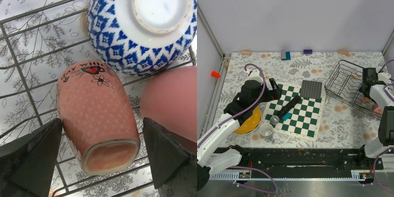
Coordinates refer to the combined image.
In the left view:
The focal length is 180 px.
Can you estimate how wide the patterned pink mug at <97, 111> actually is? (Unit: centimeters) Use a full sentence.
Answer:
In reality, the patterned pink mug at <97, 111> is 5.5 cm wide.
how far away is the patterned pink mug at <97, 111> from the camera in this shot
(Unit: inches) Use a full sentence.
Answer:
Seen from the camera, the patterned pink mug at <97, 111> lies at a depth of 4.9 in.
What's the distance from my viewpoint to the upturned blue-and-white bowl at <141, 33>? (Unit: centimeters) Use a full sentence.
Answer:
The estimated depth of the upturned blue-and-white bowl at <141, 33> from the camera is 14.9 cm.
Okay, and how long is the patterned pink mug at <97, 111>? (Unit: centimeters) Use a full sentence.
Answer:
The longest visible dimension of the patterned pink mug at <97, 111> is 9.9 cm.
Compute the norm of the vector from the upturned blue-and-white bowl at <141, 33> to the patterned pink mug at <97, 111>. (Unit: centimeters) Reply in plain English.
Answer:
Straight-line distance, the upturned blue-and-white bowl at <141, 33> to the patterned pink mug at <97, 111>: 7.7 cm.
